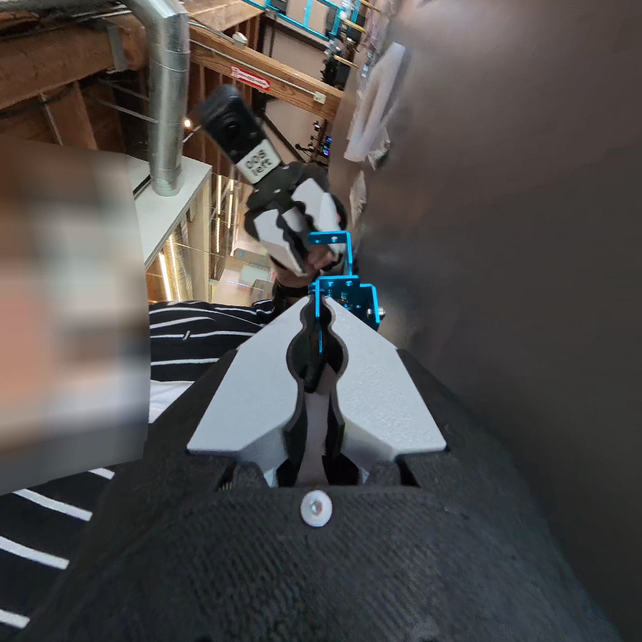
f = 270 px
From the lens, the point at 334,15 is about 579 mm away.
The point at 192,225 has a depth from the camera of 4357 mm.
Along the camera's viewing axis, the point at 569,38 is 99 mm out.
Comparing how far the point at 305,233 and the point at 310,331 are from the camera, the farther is the point at 305,233.
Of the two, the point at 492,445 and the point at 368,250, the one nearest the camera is the point at 492,445.
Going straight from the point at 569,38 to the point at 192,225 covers 4987 mm.
